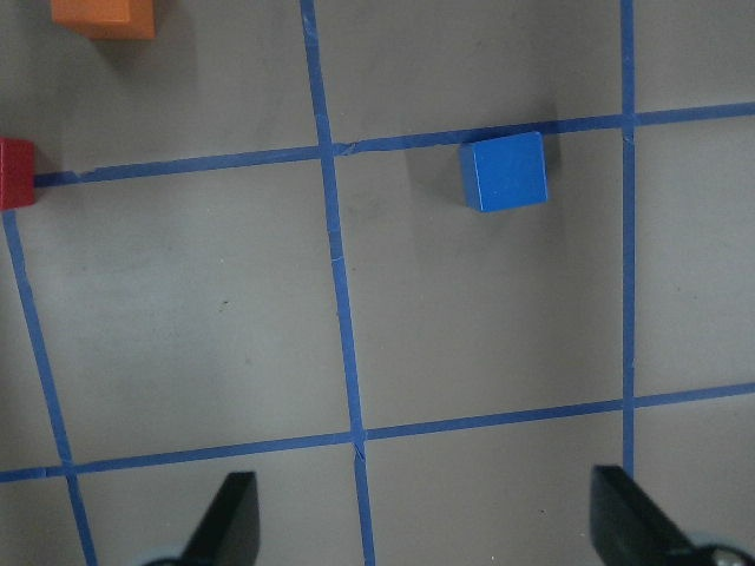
Query: The arm nudges the blue block seen at (501, 168) directly toward the red block seen at (17, 152). In which image direction does the blue block seen at (501, 168) move, right or left?
Result: left
Query: Sweeping your eyes across from the right edge, would the red block seen at (17, 152) be seen after or before the midpoint?
Result: after
